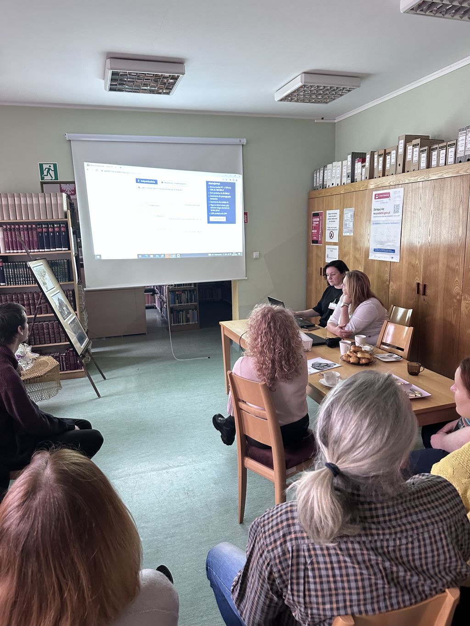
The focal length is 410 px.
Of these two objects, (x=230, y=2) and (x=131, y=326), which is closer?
(x=230, y=2)

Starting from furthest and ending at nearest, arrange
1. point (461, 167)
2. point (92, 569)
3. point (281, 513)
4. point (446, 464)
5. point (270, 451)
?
point (461, 167) → point (270, 451) → point (446, 464) → point (281, 513) → point (92, 569)

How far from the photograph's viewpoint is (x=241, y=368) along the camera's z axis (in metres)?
2.07

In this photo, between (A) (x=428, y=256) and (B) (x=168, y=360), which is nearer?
(A) (x=428, y=256)

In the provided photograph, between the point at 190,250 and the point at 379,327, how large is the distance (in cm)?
263

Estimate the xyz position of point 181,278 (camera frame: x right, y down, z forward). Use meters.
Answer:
(-0.67, -0.43, 5.13)

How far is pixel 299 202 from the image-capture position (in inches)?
215

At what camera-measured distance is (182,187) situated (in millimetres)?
4906

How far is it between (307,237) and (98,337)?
3333mm

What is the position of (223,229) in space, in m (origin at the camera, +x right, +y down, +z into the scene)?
(-0.15, -1.07, 5.16)

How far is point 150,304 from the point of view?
8273 millimetres

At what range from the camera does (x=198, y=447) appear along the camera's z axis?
301 centimetres

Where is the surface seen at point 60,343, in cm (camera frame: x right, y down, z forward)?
(-195, 34, 455)

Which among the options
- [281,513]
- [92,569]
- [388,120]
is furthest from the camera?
[388,120]

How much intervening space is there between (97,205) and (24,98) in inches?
48.3

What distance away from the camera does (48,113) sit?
440cm

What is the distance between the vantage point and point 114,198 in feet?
15.3

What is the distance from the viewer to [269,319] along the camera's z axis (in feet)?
6.61

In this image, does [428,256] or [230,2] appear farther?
[428,256]

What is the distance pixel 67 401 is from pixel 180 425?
4.22ft

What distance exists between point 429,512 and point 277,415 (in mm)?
1164

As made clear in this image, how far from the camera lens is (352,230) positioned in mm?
4512

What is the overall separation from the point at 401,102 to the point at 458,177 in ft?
4.88
